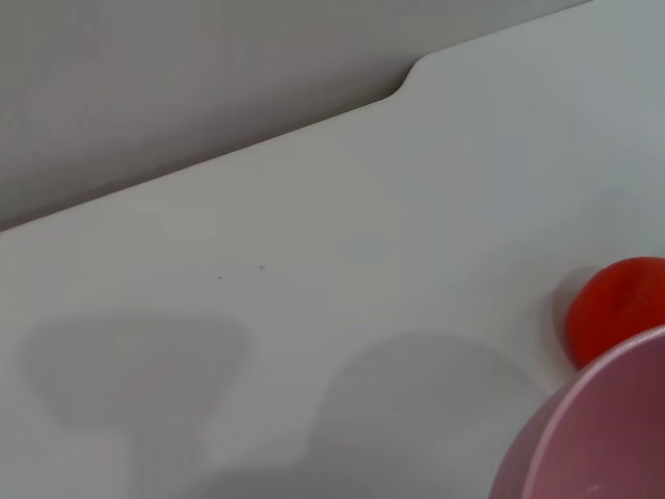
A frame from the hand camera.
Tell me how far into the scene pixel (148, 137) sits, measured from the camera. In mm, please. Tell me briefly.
378 mm from the camera.
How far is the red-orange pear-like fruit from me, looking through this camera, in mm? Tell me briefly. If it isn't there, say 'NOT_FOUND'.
327 mm.
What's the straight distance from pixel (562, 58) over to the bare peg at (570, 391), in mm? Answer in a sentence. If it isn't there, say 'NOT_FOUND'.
NOT_FOUND
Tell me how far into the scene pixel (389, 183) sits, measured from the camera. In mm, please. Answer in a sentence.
Its depth is about 398 mm.
